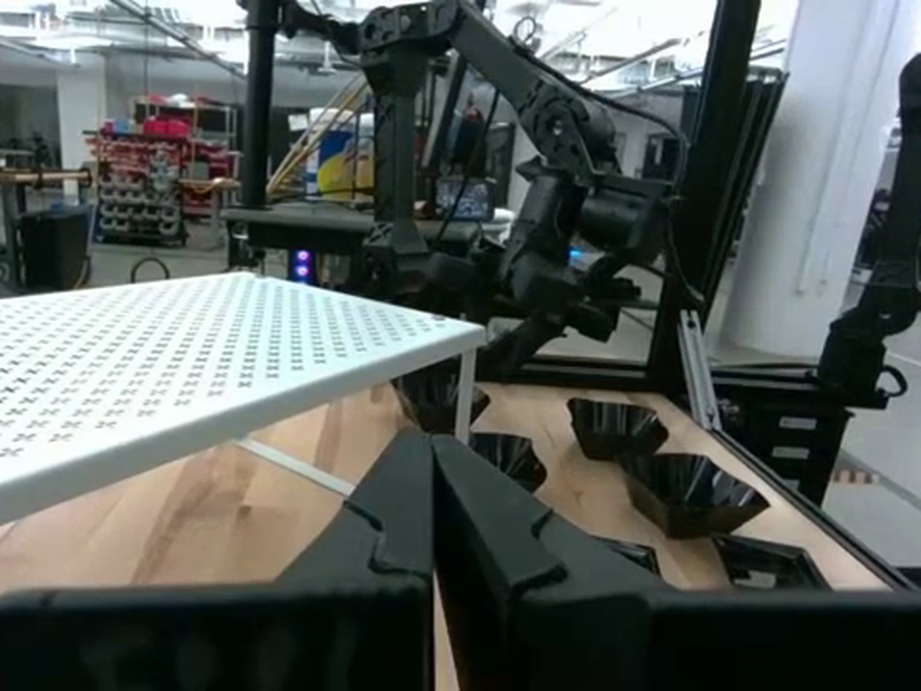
The white rack at (108, 375) lies roughly 8 inches from the fingertips.
